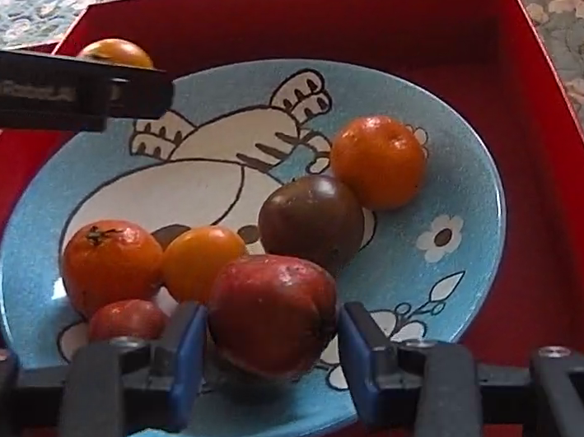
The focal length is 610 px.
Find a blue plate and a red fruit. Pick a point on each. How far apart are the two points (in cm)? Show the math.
Blue plate: at (472, 188), depth ≈ 22.8 cm
Red fruit: at (271, 311), depth ≈ 12.9 cm
Difference across the image ≈ 8.1 cm
Depth difference = 22.8 − 12.9 = 9.9 cm
Straight-line distance = √(difference across the image² + depth difference²) = √(8.1² + 9.9²) = 12.8 cm
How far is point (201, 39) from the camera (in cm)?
33.7
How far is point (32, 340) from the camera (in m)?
0.209
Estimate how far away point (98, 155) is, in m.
0.290
